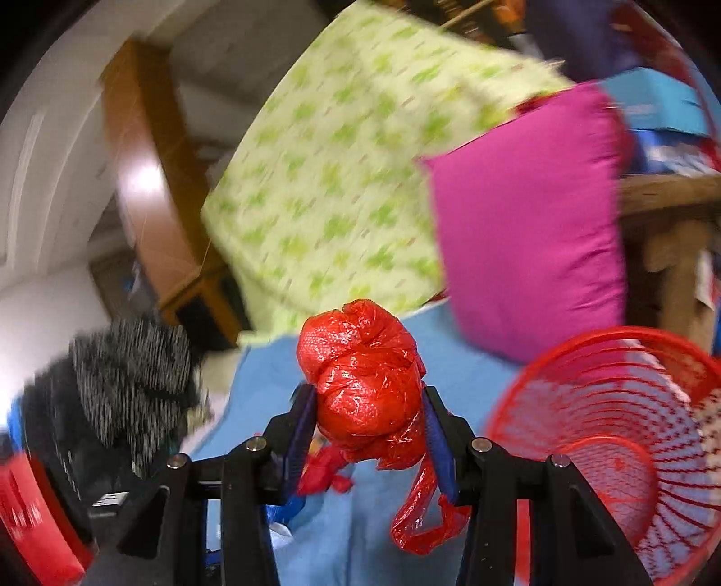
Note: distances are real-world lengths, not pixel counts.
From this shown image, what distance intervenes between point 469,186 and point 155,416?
0.951 m

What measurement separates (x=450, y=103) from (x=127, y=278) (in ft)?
16.459

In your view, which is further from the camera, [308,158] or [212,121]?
[212,121]

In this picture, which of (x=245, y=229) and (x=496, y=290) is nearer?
(x=496, y=290)

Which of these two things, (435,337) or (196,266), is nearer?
(435,337)

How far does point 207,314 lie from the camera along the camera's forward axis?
3.626ft

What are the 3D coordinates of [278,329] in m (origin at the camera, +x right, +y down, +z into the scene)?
(-0.385, 0.050, 1.190)

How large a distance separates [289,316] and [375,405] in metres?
1.096

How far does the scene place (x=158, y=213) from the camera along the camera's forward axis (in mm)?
941

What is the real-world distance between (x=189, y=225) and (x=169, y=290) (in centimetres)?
33.0

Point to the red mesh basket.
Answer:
(622, 433)

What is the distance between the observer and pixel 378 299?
3.066 ft

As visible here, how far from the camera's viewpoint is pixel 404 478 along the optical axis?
31.3 cm

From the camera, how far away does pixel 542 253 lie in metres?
0.251

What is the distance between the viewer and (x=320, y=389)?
11.6 cm

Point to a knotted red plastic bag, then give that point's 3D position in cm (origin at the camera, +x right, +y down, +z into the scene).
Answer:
[365,374], at (0.0, 2.4, 11.8)

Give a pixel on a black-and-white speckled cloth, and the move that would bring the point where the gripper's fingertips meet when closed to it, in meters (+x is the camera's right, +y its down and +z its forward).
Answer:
[131, 383], offset (-0.751, 0.173, 0.506)

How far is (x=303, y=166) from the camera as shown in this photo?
977mm

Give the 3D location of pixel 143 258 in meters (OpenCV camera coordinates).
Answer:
(-1.116, -0.300, 1.048)

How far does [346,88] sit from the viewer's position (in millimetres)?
825
